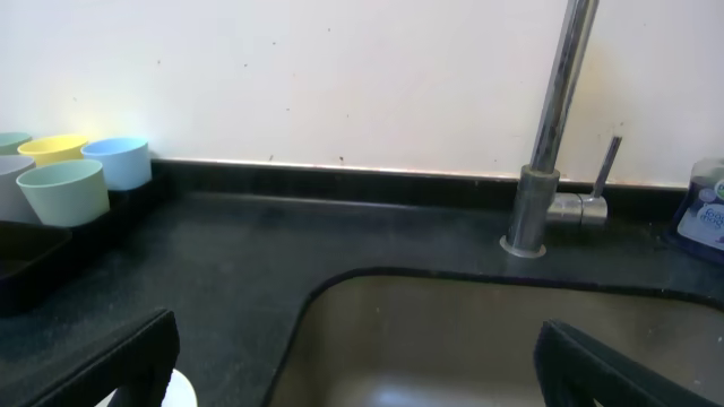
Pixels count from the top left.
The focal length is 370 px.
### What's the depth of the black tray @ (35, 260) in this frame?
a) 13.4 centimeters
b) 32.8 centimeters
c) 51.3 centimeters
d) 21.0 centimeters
b

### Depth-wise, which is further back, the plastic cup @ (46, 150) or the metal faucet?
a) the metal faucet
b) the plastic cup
b

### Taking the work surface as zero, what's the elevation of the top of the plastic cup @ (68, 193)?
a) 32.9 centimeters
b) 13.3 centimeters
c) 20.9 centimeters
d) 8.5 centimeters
d

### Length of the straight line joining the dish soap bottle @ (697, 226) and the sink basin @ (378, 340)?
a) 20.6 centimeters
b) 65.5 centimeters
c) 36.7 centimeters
c

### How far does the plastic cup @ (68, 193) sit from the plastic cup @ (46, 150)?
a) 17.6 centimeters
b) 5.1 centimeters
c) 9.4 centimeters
a

